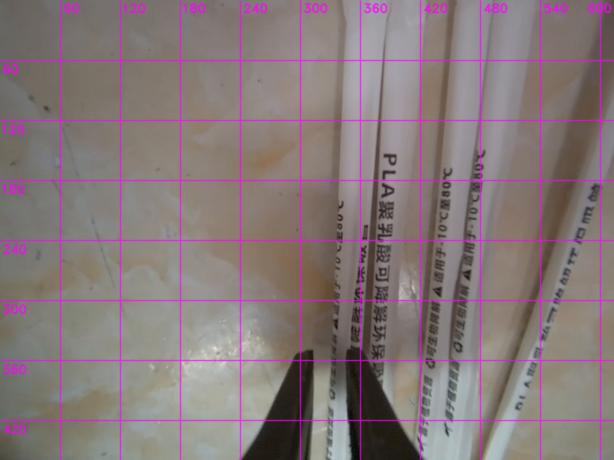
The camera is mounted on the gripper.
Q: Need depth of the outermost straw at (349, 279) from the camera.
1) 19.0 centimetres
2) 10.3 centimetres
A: 2)
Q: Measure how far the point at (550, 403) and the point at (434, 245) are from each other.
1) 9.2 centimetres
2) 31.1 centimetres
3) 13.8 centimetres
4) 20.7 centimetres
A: 1)
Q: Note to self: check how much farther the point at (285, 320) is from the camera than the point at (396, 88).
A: 2.0 centimetres
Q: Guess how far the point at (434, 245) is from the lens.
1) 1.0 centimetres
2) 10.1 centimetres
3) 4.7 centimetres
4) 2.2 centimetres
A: 2)
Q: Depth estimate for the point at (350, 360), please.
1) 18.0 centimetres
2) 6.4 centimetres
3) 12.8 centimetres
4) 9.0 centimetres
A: 4)
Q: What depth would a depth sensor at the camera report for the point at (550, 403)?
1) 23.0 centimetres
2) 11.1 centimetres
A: 2)
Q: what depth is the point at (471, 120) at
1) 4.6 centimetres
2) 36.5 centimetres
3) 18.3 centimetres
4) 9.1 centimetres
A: 4)
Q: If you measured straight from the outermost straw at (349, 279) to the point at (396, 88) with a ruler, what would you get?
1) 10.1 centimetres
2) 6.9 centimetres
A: 2)
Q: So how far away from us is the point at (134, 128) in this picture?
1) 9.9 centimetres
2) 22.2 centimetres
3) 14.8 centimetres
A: 1)
